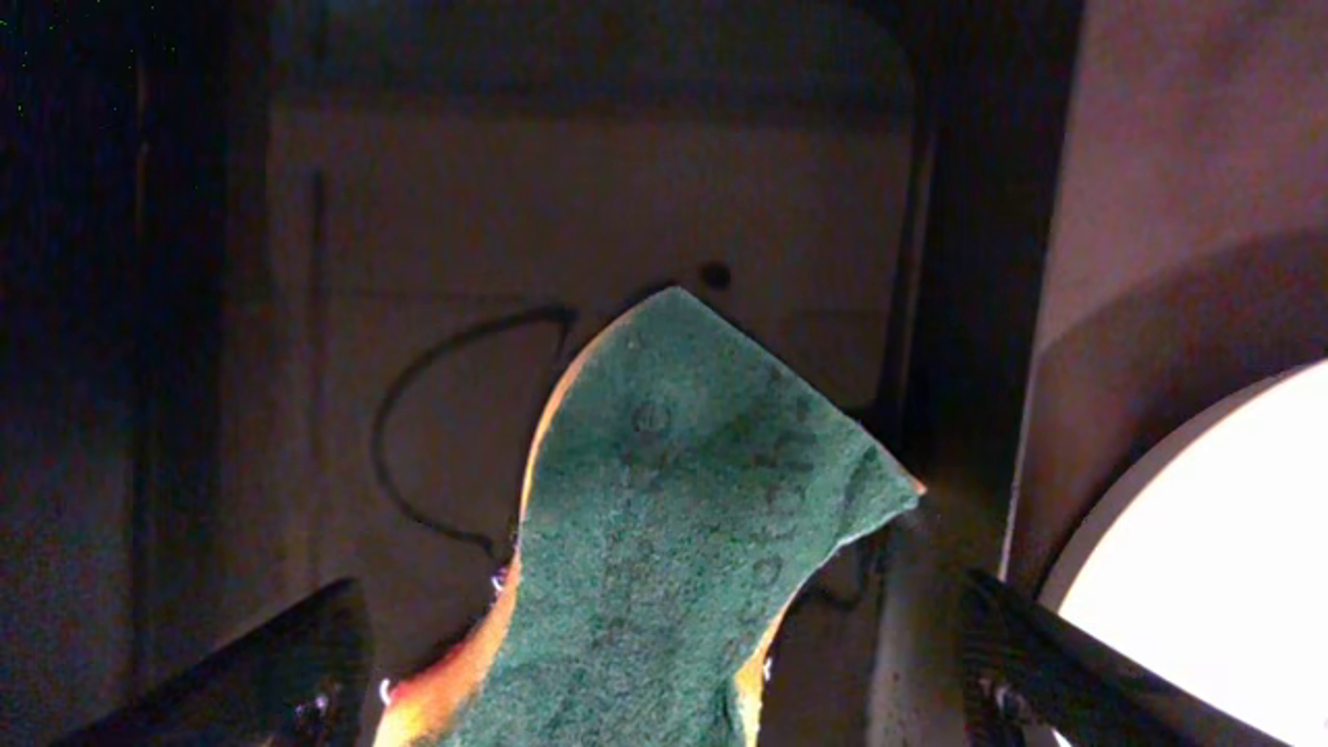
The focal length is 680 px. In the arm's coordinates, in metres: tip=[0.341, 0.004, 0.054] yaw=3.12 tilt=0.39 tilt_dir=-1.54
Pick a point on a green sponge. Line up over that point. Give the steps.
Green sponge: at (685, 517)
Spot straight below the gripper: (666, 536)
Error right in the picture ~ 0.004 m
Error up in the picture ~ 0.003 m
Picture right, in the arm's axes = (cos(yaw), sin(yaw)) = (cos(3.12), sin(3.12)) = (-1.000, 0.022)
Picture up, in the arm's axes = (-sin(yaw), cos(yaw)) = (-0.022, -1.000)
Move = error right * picture right + error up * picture up = 0.004 * (-1.000, 0.022) + 0.003 * (-0.022, -1.000) = (-0.004, -0.003) m
Target = tip + move = (0.341, 0.004) + (-0.004, -0.003) = (0.337, 0.001) m
Distance to move = sqrt((-0.004)**2 + (-0.003)**2) = 0.005 m
Lined up to begin with (within 0.02 m)? 0.005 < 0.02, so yes
